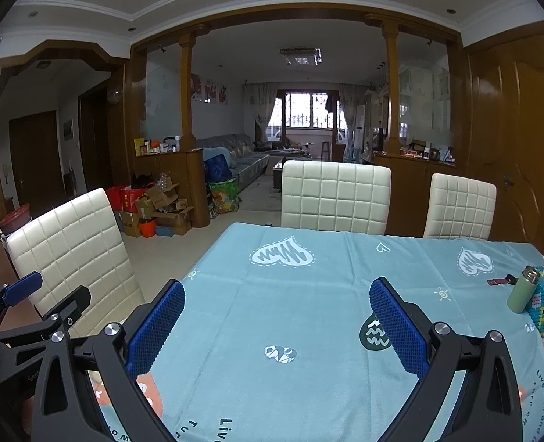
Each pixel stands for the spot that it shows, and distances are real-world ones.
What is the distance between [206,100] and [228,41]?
1.394 metres

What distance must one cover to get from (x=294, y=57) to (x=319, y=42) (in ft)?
2.280

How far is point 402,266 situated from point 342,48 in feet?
12.227

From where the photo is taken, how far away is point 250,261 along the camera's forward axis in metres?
0.568

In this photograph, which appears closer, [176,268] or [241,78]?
[176,268]

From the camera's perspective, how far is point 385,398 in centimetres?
22.1

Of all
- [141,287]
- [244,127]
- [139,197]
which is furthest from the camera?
[244,127]

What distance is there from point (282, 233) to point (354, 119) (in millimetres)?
5328

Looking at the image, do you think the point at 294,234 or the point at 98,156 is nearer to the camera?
the point at 294,234

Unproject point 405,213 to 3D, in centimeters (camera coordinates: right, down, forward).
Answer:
(126.9, -6.9, 188.7)

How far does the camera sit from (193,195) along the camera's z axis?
2339mm

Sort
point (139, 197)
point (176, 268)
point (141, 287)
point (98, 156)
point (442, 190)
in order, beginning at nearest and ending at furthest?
point (442, 190) → point (141, 287) → point (176, 268) → point (139, 197) → point (98, 156)

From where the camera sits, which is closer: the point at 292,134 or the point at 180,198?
the point at 180,198

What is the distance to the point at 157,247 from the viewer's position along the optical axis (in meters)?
2.082

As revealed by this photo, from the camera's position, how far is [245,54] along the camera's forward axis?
10.593 ft

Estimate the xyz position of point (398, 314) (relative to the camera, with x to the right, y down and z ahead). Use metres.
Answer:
(0.053, 0.040, 0.079)

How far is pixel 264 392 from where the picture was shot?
255 mm

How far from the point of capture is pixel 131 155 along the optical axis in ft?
7.358

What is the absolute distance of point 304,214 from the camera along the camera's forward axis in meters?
0.818

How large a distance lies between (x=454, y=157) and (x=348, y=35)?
218.0 centimetres

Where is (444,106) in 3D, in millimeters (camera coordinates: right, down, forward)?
(1864, -1247, 1687)

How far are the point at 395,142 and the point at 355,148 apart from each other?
3556 mm

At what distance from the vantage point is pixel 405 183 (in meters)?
1.790
